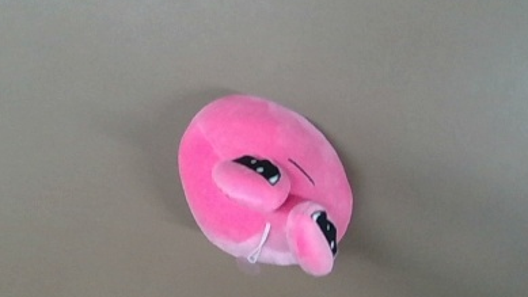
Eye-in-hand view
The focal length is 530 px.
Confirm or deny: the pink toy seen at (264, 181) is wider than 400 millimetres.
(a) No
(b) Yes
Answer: (a)
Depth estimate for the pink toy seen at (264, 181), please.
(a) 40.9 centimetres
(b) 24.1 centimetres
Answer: (a)
